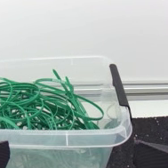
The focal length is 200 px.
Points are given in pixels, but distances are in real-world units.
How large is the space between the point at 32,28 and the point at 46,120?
0.27 meters

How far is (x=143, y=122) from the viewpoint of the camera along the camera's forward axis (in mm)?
446

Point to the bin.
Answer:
[30,130]

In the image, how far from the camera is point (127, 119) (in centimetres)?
22.3

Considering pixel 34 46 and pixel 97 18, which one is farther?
pixel 34 46

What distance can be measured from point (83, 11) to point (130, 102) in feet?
0.88

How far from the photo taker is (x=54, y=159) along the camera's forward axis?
0.25m

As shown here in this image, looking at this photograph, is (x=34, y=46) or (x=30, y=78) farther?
(x=34, y=46)

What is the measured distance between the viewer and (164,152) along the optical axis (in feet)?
0.25

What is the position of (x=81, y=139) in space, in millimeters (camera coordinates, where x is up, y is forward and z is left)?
(-57, 204, 2)

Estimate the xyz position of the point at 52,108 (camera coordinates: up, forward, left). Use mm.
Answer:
(-38, 318, 51)

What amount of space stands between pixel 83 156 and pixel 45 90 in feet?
0.46

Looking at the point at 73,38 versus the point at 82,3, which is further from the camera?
the point at 73,38

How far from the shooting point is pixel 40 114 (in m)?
0.30

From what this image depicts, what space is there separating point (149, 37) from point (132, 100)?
176 millimetres

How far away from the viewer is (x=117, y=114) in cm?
23.9

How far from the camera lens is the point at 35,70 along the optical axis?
1.188 ft

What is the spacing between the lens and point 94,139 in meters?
0.20
